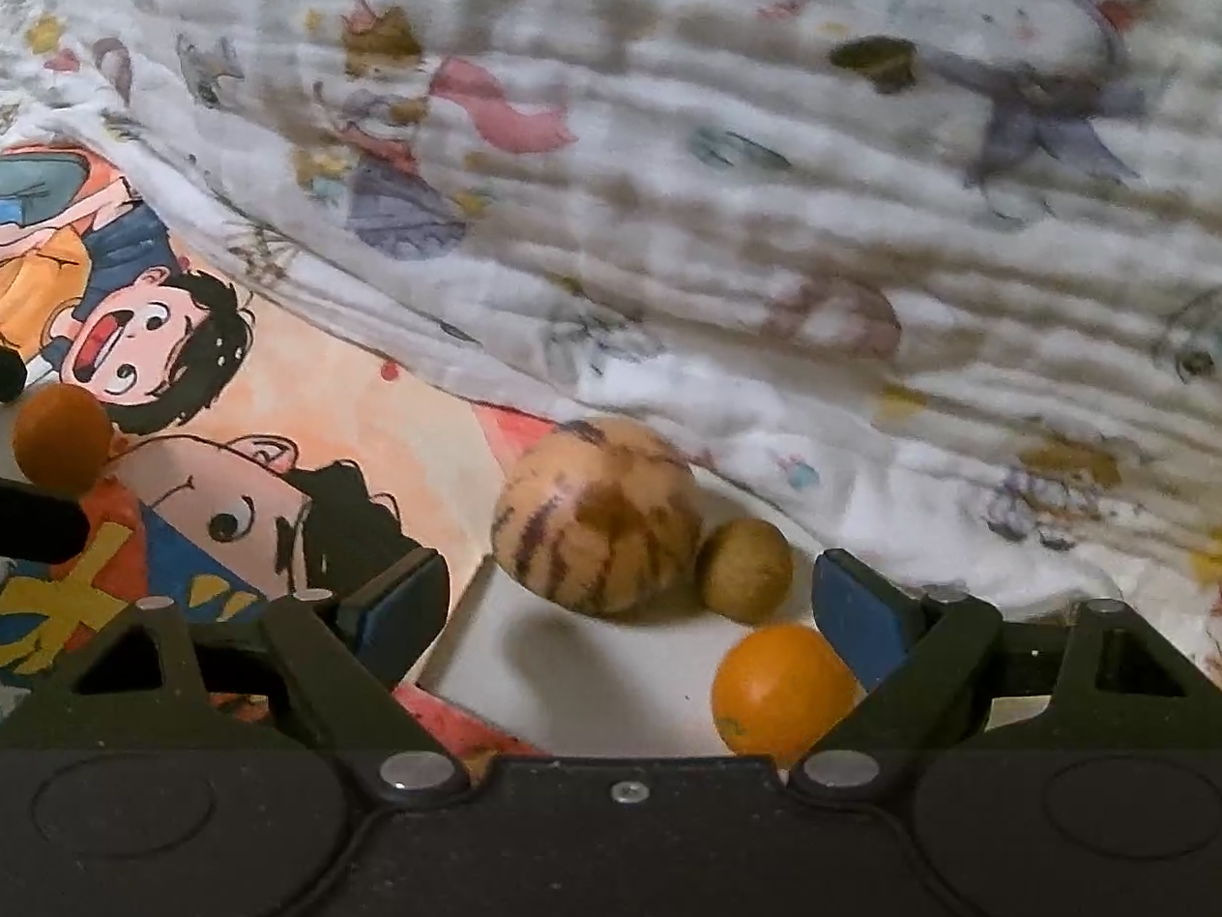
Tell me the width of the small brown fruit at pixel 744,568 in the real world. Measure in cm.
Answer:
2.6 centimeters
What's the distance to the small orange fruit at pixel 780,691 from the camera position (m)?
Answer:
0.150 meters
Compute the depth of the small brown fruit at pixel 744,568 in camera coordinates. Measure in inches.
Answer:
7.2 inches
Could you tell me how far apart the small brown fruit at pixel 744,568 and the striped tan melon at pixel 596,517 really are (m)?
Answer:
0.045 meters
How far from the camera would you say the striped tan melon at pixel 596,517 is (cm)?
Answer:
16.4 centimeters
